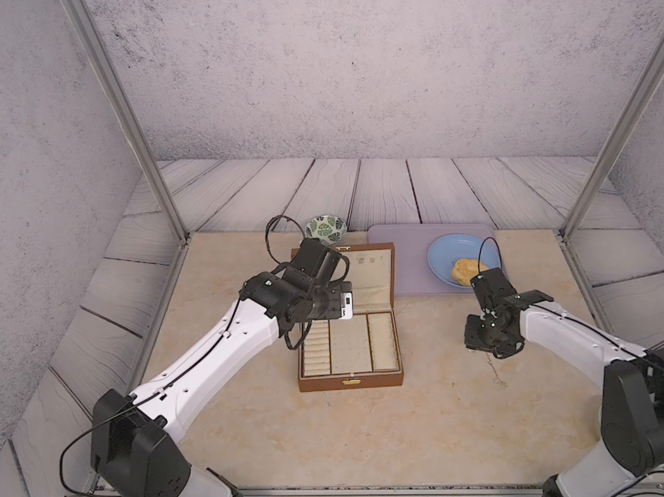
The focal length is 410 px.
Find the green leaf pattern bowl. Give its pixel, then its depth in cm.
(329, 228), 121.7 cm
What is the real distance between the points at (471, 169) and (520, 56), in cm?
29.5
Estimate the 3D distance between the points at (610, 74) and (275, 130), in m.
0.786
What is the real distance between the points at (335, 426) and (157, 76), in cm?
86.5
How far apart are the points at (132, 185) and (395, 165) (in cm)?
67.1
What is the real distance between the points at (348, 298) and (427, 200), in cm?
55.7
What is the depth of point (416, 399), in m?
0.904
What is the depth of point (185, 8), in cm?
81.4
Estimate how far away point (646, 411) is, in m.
0.459
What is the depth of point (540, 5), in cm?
81.3
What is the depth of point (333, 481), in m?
0.797
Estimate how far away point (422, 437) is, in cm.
85.3
